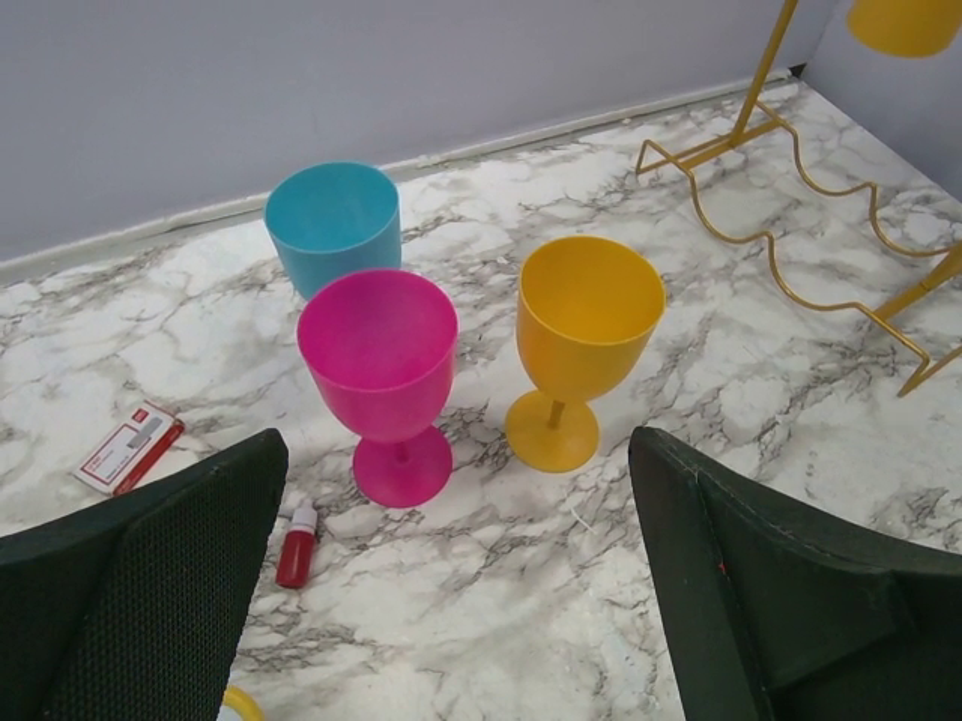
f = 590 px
- After a horizontal flip (left swapped with right), which half of the image would the small red bottle at pixel (298, 547) be in, left or right?
= right
- To slide the small red bottle at pixel (298, 547) until it touches the red-white card at pixel (127, 449), which way, left or right, must the small red bottle at pixel (298, 547) be pushed as seen in the image?
= left
- For someone facing the lens head-on, which arm, right or left, would have to reach across their body to touch the red-white card at pixel (127, 449)?
= left
